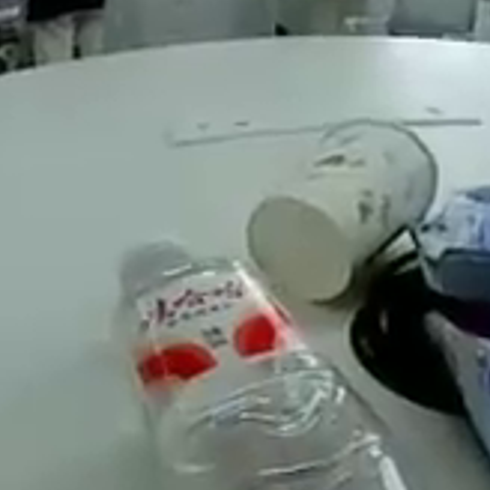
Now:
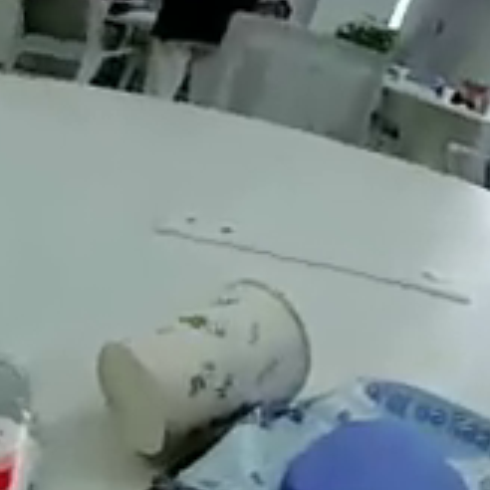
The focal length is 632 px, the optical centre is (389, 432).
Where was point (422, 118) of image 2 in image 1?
[305, 6]
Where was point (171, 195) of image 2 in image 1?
[167, 117]
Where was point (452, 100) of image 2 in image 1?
out of view
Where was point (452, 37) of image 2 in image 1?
out of view
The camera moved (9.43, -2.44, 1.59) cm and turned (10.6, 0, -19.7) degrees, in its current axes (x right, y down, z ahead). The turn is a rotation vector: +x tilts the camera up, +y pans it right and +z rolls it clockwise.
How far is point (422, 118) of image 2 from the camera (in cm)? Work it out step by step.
In image 1: (305, 6)
Lens distortion: too large to triangulate
Depth ≈ 354.6 cm
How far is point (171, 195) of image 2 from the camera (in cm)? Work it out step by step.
In image 1: (167, 117)
Lens distortion: too large to triangulate
Depth ≈ 54.0 cm
